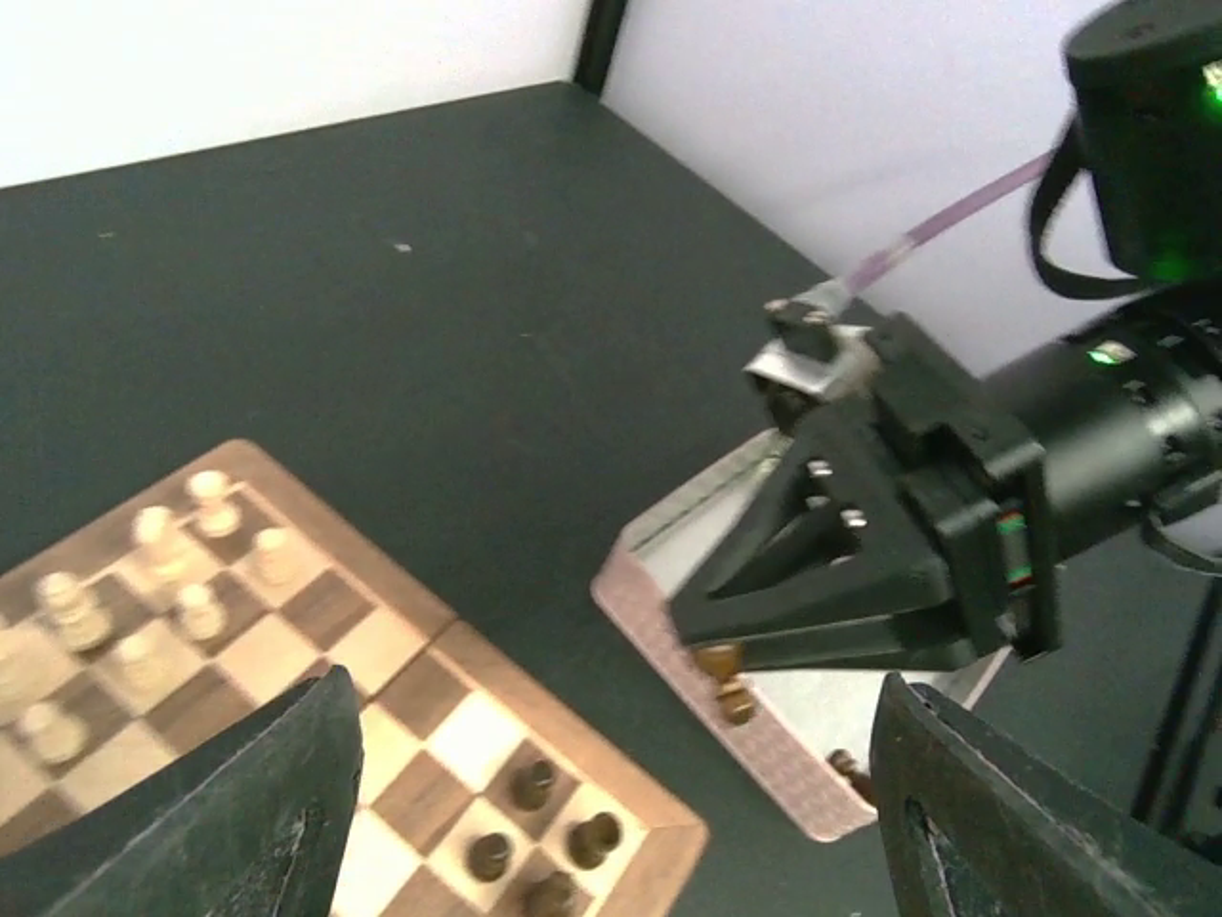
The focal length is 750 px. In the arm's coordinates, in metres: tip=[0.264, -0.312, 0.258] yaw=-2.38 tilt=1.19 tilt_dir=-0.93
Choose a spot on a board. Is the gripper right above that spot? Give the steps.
Board: at (455, 717)
Spot straight below the gripper: below the picture
Gap right in the picture ≈ -0.006 m
Gap up in the picture ≈ 0.087 m
Picture right, in the arm's axes = (cos(yaw), sin(yaw)) = (cos(-2.38), sin(-2.38)) = (-0.724, -0.690)
Picture up, in the arm's axes = (-sin(yaw), cos(yaw)) = (0.690, -0.724)
Move = gap right × picture right + gap up × picture up = -0.006 × (-0.724, -0.690) + 0.087 × (0.690, -0.724) = (0.064, -0.059) m
New position = tip + move = (0.264, -0.312) + (0.064, -0.059) = (0.328, -0.371) m
Distance to move = √(0.064² + (-0.059)²) = 0.087 m
Lined up (within 0.02 m)? 0.087 ≥ 0.02, so no
